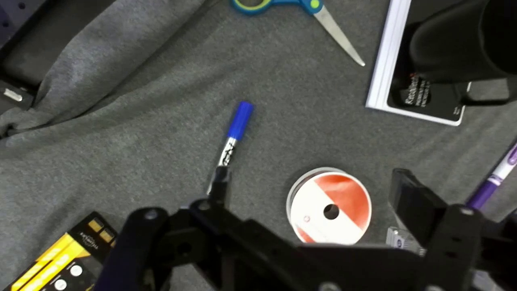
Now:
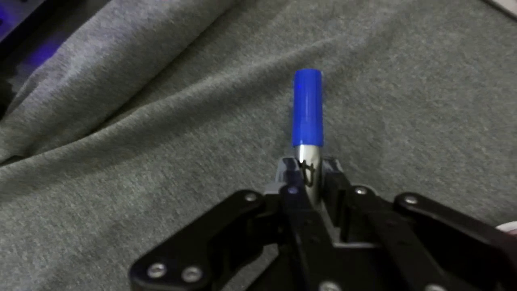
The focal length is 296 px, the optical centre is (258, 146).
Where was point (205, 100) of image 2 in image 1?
[162, 94]
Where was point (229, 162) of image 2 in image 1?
[177, 130]
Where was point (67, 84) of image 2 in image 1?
[75, 86]
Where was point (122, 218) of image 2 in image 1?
[114, 160]
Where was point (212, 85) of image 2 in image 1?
[166, 85]
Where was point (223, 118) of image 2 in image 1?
[173, 104]
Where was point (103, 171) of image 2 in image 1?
[98, 132]
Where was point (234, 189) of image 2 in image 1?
[180, 146]
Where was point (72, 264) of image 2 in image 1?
[87, 184]
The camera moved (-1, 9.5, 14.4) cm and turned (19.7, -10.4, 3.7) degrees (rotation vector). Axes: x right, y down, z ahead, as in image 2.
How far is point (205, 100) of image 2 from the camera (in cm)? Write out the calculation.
Match in image 1: (162, 94)
Lens distortion: small
Corrected for the turn = (162, 94) rotated by (-19.7, 10.4, -3.7) degrees = (219, 201)
Shift in y = 201 − 100 = 101 px
Pixels from centre = 201 − 146 = 55 px
Depth = (focal length × move down − pixels from centre × move ahead) / shift = (296 × 9.5 − 55 × 14.4) / 101 = (2812 − 792) / 101 = 2020 / 101 = 20.0 cm
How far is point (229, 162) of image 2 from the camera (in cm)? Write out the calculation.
Match in image 1: (177, 130)
Lens distortion: small
Corrected for the turn = (177, 130) rotated by (-19.7, 10.4, -3.7) degrees = (233, 237)
Shift in y = 237 − 162 = 75 px
Pixels from centre = 237 − 146 = 91 px
Depth = (focal length × move down − pixels from centre × move ahead) / shift = (296 × 9.5 − 91 × 14.4) / 75 = (2812 − 1310.4) / 75 = 1501.6 / 75 = 20.0 cm
